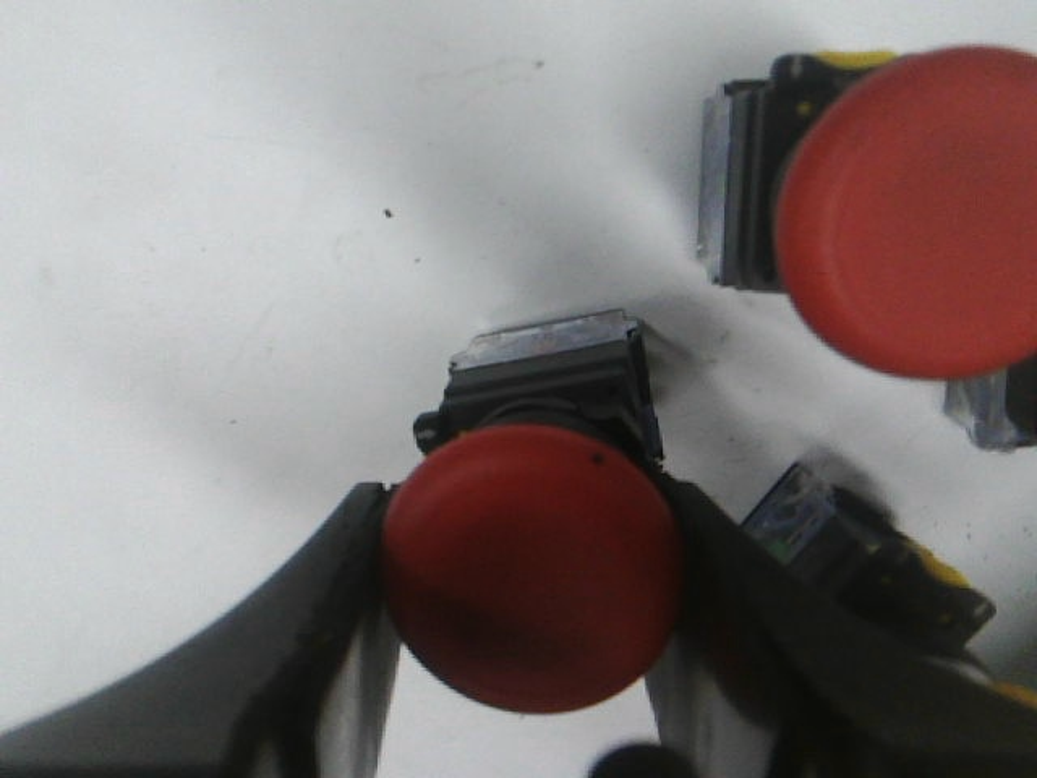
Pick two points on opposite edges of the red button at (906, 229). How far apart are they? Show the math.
Actual span ≈ 3.5 cm
Endpoints: (906, 57), (906, 373)
Span in pixels = 373 - 57 = 316 px
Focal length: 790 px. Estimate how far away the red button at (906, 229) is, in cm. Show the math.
Depth = focal length × actual span / span in pixels = 790 × 3.5 / 316 = 8.8 cm
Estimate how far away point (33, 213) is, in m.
0.165
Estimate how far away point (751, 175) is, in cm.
12.6
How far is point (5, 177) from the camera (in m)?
0.163
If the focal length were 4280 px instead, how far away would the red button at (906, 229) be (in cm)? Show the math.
Depth = focal length × actual span / span in pixels = 4280 × 3.5 / 316 = 47.4 cm
